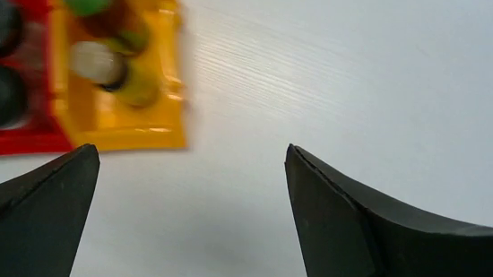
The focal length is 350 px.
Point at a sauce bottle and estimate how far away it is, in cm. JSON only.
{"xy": [99, 4], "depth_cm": 29.6}
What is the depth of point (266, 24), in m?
0.40
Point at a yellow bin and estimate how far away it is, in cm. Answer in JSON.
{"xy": [91, 117], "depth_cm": 40.6}
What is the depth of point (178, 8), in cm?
40.6
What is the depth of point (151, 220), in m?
0.40
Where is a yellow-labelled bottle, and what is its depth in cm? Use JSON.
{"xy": [119, 75], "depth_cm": 29.8}
